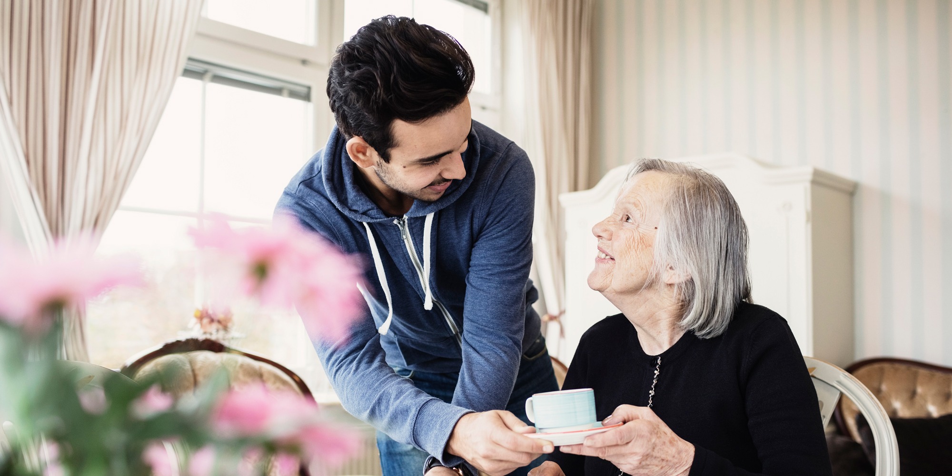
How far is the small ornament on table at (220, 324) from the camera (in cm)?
265.2
